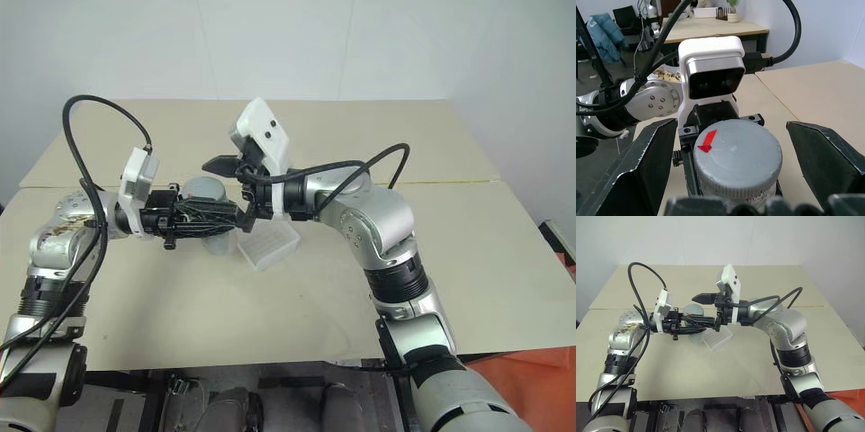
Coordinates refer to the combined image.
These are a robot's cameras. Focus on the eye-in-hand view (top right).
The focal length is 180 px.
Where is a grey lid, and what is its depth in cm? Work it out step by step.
Position in the image: (737, 155)
Endpoints: (694, 159), (782, 159)
Size in the image = 782 - 694 = 88 px
Actual size ≈ 4.2 cm
Depth = focal length × actual size / size in the image = 180 × 4.2 / 88 = 8.6 cm
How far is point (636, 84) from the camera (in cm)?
16.1
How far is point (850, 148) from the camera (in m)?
0.065
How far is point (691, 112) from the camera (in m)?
0.164
